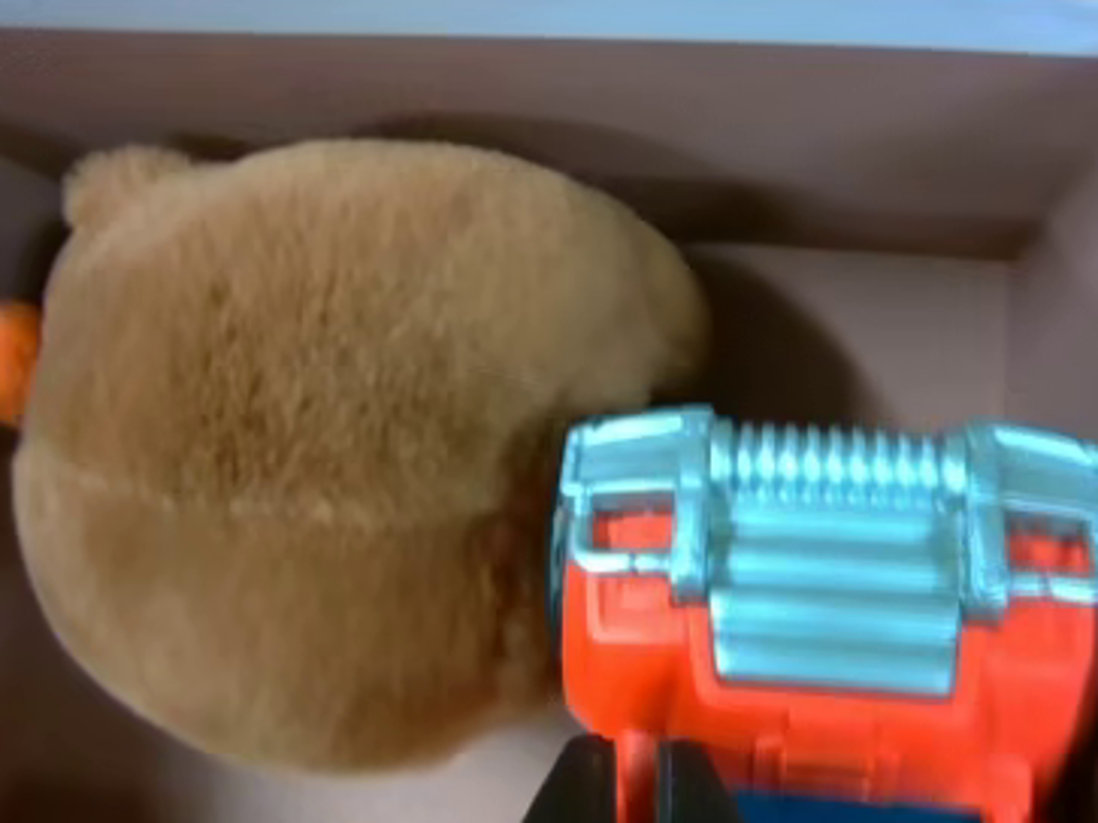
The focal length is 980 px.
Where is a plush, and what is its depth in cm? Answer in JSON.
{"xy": [349, 310], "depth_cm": 12.3}
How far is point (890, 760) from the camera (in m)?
0.102
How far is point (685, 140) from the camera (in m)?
0.141
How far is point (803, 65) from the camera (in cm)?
11.5
